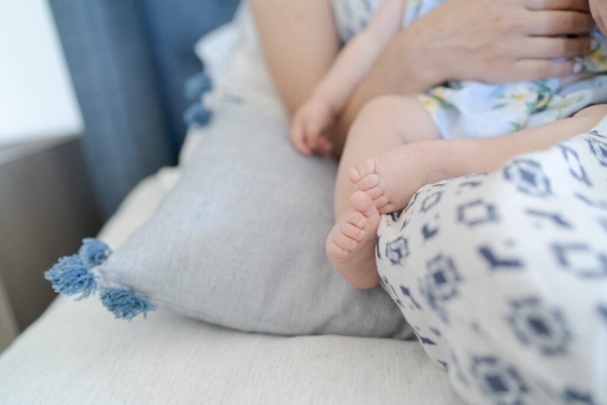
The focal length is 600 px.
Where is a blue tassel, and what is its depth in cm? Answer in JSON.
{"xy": [125, 303], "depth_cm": 62.4}
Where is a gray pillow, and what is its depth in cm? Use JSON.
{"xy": [237, 242], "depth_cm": 64.8}
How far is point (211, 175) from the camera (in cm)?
72.2
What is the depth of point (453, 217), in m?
0.451
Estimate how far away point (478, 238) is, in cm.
43.2
